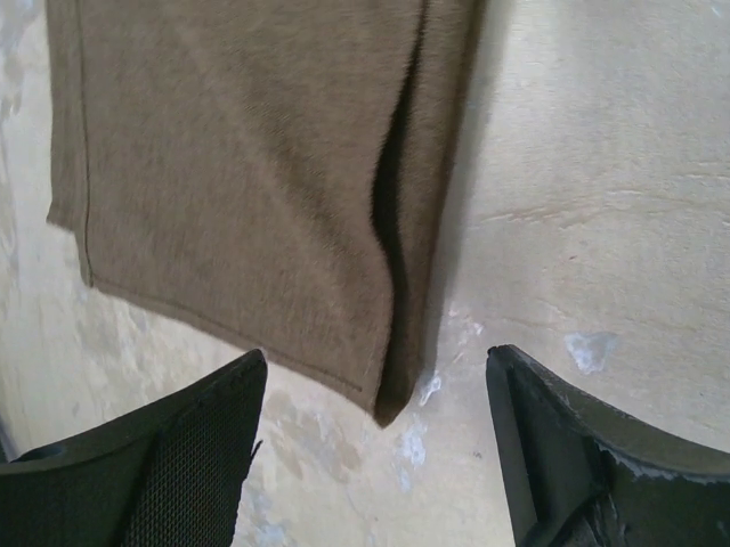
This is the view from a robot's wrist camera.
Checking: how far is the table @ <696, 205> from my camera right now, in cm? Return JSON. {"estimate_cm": 14.4}
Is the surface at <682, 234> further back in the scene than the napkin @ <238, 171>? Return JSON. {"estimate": false}
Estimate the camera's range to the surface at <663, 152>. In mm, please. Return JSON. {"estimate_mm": 146}
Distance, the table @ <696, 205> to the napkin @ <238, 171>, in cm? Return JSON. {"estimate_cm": 18.8}
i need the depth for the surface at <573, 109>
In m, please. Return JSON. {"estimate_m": 0.158}
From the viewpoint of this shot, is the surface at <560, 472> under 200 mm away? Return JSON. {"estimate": true}
